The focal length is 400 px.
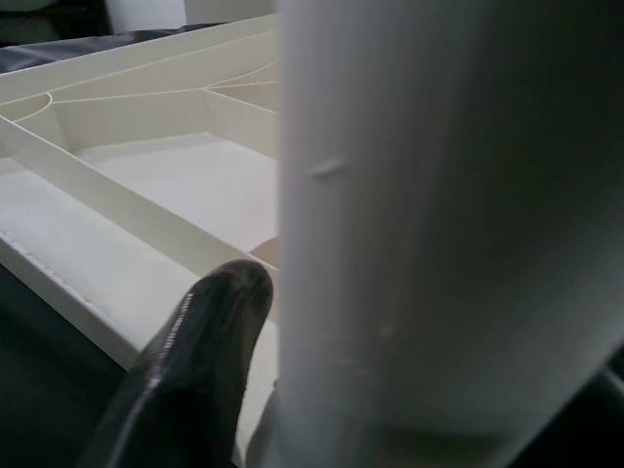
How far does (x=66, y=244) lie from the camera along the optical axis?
0.159 meters

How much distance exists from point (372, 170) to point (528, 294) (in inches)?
1.44

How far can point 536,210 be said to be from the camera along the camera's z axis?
65 millimetres

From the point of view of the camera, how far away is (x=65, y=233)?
0.520ft

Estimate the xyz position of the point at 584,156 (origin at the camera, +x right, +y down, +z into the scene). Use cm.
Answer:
(4.4, -1.2, 6.2)

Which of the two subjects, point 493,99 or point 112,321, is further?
point 112,321

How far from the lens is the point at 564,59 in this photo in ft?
0.192

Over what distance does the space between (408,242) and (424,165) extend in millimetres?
15

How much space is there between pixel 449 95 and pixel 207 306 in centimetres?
5.5

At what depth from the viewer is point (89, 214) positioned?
0.173m

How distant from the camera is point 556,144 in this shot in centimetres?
6.2

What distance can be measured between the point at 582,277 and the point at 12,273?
0.173m

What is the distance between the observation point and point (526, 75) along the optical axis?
2.37 inches

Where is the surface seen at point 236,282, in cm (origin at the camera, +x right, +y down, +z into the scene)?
(-1.5, 1.0, 7.5)

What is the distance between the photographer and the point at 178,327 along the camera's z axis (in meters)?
0.063

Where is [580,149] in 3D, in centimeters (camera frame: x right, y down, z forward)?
(4.3, -1.3, 6.2)

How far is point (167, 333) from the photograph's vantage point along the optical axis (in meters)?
0.063

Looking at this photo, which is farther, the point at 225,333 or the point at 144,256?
the point at 144,256

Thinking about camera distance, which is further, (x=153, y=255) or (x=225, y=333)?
(x=153, y=255)

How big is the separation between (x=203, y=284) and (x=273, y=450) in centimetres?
3.3

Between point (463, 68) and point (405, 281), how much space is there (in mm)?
38
